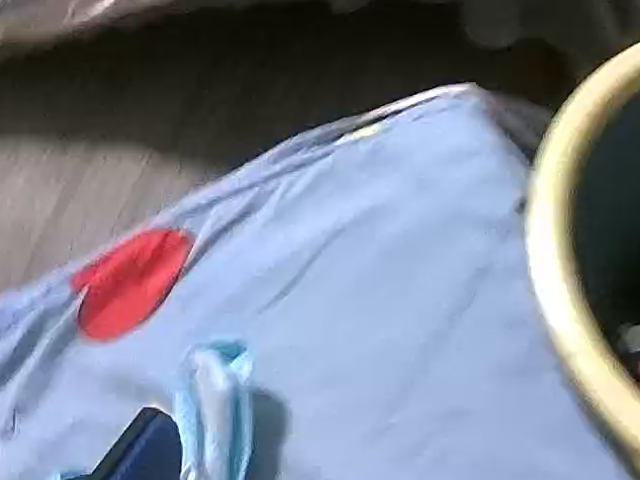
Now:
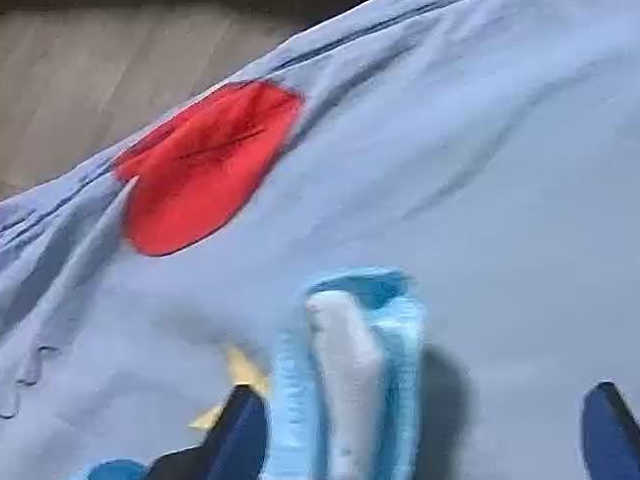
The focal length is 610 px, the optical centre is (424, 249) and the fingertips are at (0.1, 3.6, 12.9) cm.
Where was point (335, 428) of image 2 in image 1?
[206, 428]
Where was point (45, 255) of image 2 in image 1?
[20, 342]
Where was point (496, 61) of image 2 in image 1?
[308, 214]
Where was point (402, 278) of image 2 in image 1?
[243, 343]
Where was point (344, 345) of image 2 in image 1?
[208, 379]
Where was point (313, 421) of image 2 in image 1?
[194, 426]
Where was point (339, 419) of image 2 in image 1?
[208, 422]
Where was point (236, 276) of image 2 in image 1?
[153, 353]
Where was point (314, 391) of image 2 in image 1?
[194, 407]
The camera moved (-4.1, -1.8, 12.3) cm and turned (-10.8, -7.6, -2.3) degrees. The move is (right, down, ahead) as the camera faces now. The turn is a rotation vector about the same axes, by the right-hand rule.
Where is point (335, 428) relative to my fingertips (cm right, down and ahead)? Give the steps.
In image 1: (206, 428)
Lens distortion: too large to triangulate
Depth ~ 14.4 cm
Right of the camera ~ -2.2 cm
Down from the camera ~ 4.4 cm
Offset = (right, down, depth) - fingertips = (-2.2, 4.4, 14.4) - (0.1, 3.6, 12.9) = (-2.3, 0.8, 1.5) cm
Is that point where the fingertips would close? maybe
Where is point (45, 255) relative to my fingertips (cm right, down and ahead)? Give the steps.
In image 1: (20, 342)
Lens distortion: too large to triangulate
Depth ~ 24.5 cm
Right of the camera ~ -17.7 cm
Down from the camera ~ 0.3 cm
Offset = (right, down, depth) - fingertips = (-17.7, 0.3, 24.5) - (0.1, 3.6, 12.9) = (-17.8, -3.3, 11.6) cm
Is that point where the fingertips would close? no
